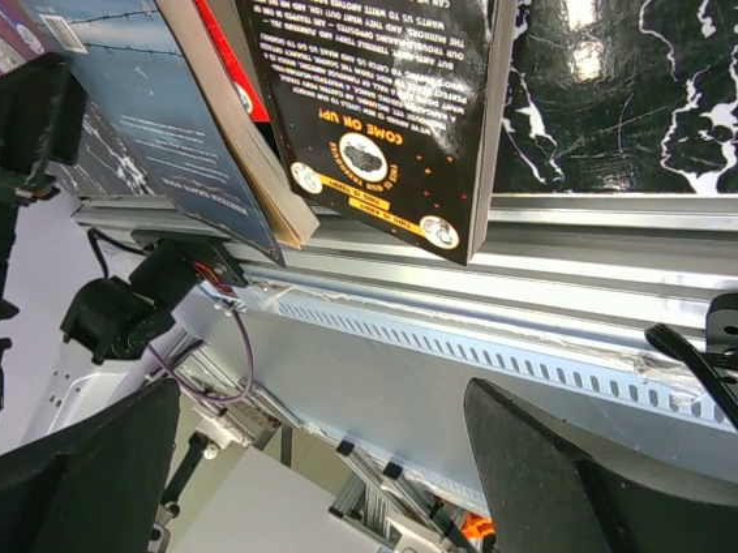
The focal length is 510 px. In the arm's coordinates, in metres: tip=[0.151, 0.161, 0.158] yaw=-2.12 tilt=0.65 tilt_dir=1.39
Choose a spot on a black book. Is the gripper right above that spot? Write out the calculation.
Black book: at (386, 91)
Where the gripper would land: (536, 94)
Offset right in the image ≈ -0.057 m
Offset up in the image ≈ -0.010 m
Image right, in the arm's axes = (cos(yaw), sin(yaw)) = (cos(-2.12), sin(-2.12)) = (-0.522, -0.853)
Image up, in the arm's axes = (-sin(yaw), cos(yaw)) = (0.853, -0.522)
Move = offset right × image right + offset up × image up = -0.057 × (-0.522, -0.853) + (-0.010) × (0.853, -0.522) = (0.021, 0.054) m
Goal = tip + move = (0.151, 0.161) + (0.021, 0.054) = (0.172, 0.215) m
Distance to move = √(0.021² + 0.054²) = 0.058 m
Lined up (within 0.02 m)? 0.058 ≥ 0.02, so no
